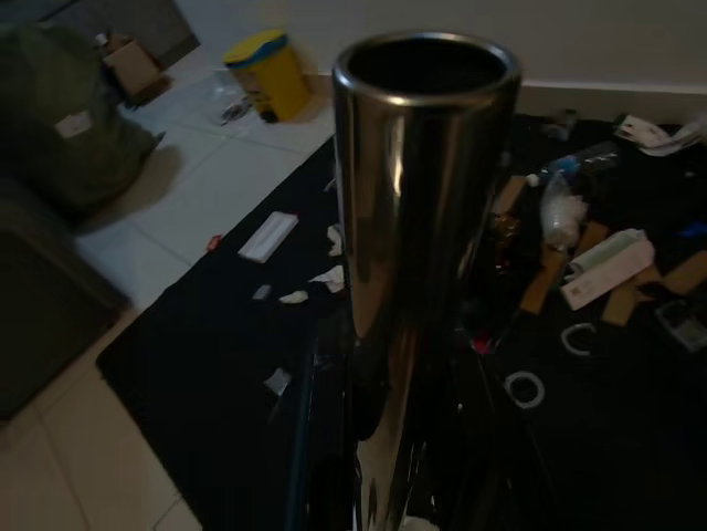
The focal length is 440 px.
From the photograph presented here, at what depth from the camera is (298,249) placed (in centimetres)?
107.7

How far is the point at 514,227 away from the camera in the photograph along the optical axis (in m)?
0.767

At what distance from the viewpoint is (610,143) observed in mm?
888

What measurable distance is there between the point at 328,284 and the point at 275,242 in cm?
24.1

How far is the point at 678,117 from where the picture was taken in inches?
34.83

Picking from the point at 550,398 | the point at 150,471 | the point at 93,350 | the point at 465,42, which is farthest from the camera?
the point at 93,350

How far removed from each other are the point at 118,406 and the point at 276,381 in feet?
1.268

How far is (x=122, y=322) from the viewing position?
1.146 metres

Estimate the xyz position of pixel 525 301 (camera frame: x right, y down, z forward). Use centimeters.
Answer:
(29.9, 5.9, 76.6)

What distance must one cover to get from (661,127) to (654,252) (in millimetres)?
340

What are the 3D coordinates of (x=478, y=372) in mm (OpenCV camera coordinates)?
(21, 18, 74)

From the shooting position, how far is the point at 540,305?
751mm

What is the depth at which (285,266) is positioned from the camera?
1053 mm

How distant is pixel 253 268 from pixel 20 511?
666 millimetres

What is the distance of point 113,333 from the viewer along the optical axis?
1.129 meters

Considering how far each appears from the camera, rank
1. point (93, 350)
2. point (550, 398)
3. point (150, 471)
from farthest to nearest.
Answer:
point (93, 350) > point (150, 471) > point (550, 398)

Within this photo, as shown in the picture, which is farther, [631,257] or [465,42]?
[631,257]

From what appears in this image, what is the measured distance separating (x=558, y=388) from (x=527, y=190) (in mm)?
444

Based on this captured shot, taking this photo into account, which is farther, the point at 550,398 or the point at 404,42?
the point at 550,398

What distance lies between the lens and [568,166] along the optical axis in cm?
87.4

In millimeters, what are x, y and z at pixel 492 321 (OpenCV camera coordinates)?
(241, 94, 765)

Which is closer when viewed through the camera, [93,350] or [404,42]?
[404,42]

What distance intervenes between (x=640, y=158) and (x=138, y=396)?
3.775 feet
